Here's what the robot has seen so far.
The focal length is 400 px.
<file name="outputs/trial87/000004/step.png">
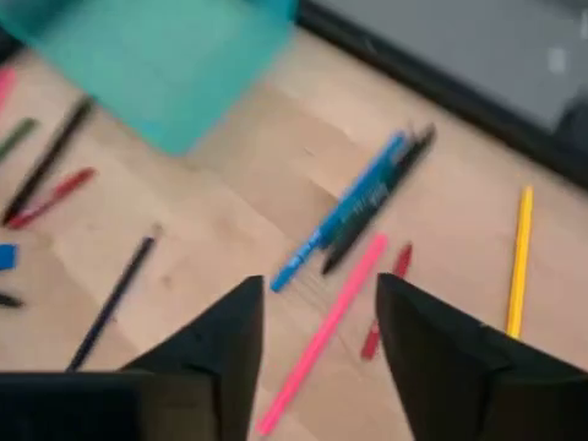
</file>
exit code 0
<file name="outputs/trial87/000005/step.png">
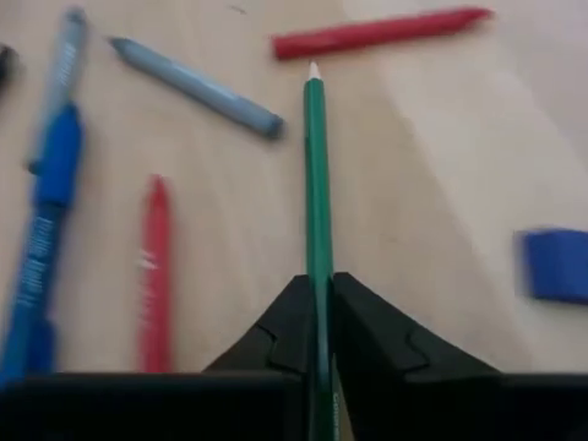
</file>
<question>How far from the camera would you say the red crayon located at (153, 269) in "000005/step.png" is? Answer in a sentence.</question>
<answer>The depth of the red crayon located at (153, 269) in "000005/step.png" is 10.2 cm.</answer>
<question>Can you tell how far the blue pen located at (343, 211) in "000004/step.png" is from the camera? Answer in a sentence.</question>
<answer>By my estimate, the blue pen located at (343, 211) in "000004/step.png" is 30.4 cm from the camera.</answer>
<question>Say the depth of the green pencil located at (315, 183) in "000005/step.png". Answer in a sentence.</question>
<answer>From the lens, the green pencil located at (315, 183) in "000005/step.png" is about 11.2 cm away.</answer>
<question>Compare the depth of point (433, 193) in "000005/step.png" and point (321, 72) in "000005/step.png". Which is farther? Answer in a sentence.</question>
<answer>Of point (433, 193) in "000005/step.png" and point (321, 72) in "000005/step.png", the camera is farther from point (321, 72) in "000005/step.png".</answer>
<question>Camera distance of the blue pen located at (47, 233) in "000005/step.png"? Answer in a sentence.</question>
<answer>In camera coordinates, the blue pen located at (47, 233) in "000005/step.png" has a depth of 10.6 cm.</answer>
